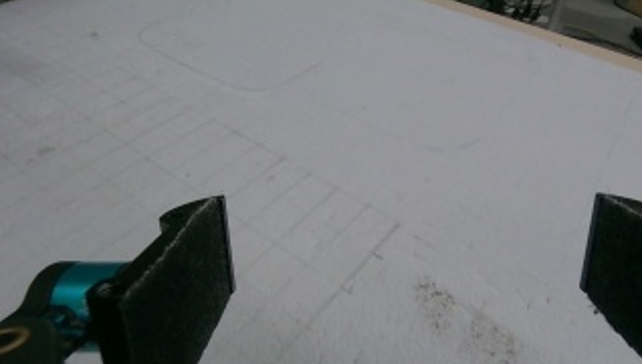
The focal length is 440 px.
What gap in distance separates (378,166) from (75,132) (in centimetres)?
17.9

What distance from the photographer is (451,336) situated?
0.172 meters

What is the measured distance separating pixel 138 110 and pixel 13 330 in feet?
0.804

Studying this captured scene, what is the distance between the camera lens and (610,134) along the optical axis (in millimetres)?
271

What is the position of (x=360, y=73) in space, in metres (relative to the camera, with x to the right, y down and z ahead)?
(0.029, -0.079, 0.323)

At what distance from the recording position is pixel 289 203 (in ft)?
0.746

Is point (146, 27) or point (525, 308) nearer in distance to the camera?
point (525, 308)

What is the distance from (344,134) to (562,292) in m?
0.148

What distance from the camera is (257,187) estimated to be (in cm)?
23.7

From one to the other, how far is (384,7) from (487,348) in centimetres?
33.7

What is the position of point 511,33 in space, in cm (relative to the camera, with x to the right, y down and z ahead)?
(16.8, -13.1, 37.7)

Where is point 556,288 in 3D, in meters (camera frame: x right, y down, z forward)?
(0.107, 0.048, 0.188)

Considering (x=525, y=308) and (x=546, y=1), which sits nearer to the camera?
(x=525, y=308)

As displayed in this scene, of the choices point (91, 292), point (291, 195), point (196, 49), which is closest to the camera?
point (91, 292)

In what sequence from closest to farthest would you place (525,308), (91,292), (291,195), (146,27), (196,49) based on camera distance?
(91,292) < (525,308) < (291,195) < (196,49) < (146,27)

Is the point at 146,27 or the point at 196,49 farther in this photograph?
the point at 146,27

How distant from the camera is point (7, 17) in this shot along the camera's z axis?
38.4 centimetres

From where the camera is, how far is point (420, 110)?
290 millimetres

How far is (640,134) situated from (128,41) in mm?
376

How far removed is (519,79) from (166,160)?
253mm

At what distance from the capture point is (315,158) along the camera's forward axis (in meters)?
0.253

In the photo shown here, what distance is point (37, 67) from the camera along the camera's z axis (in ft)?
1.068

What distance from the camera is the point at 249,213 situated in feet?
0.731
